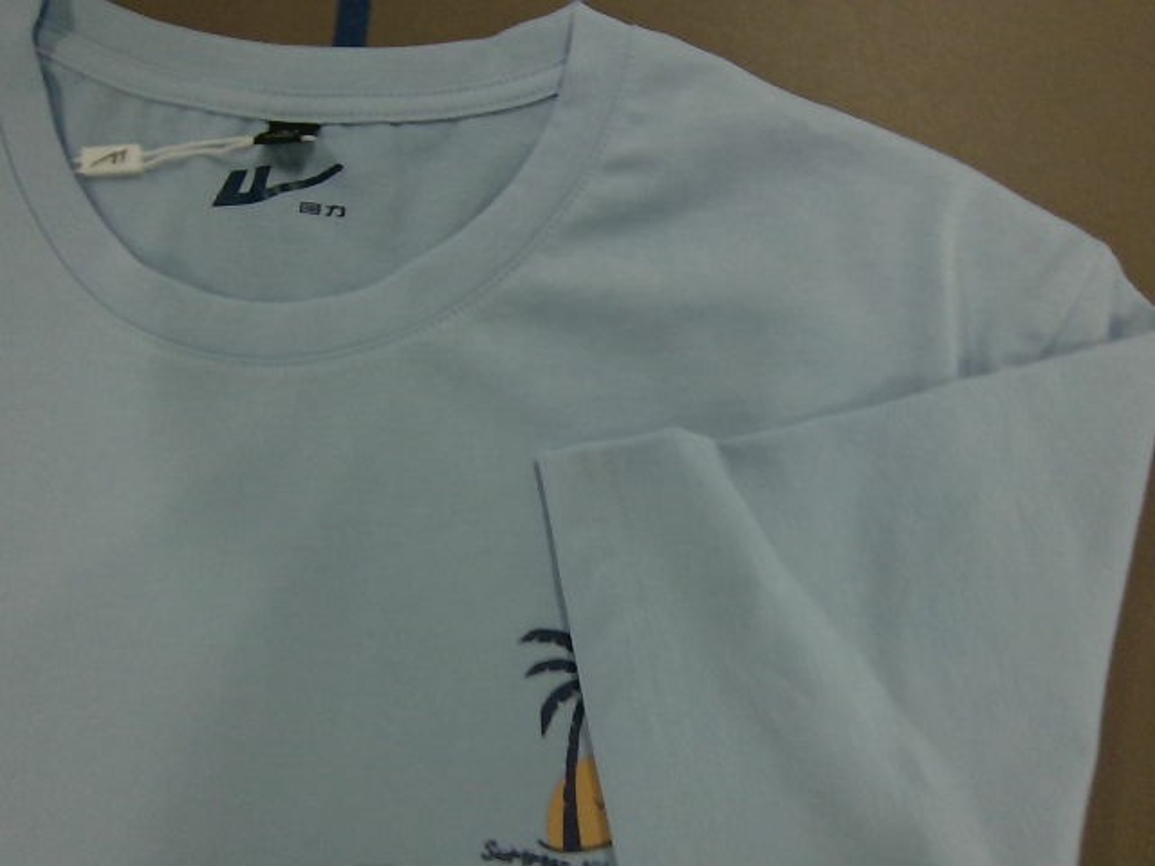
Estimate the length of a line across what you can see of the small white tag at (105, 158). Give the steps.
Actual span ≈ 1.9 cm
Edge pixels: (80, 158), (143, 158)
Span in the image = 143 - 80 = 63 px
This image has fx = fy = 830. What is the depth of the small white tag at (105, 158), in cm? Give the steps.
Depth = focal length * actual span / span in the image = 830 * 1.9 / 63 = 25.0 cm
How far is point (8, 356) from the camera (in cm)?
24.0
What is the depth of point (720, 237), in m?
0.238
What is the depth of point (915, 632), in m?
0.225
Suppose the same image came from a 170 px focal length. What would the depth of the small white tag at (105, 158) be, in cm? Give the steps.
Depth = focal length * actual span / span in the image = 170 * 1.9 / 63 = 5.1 cm
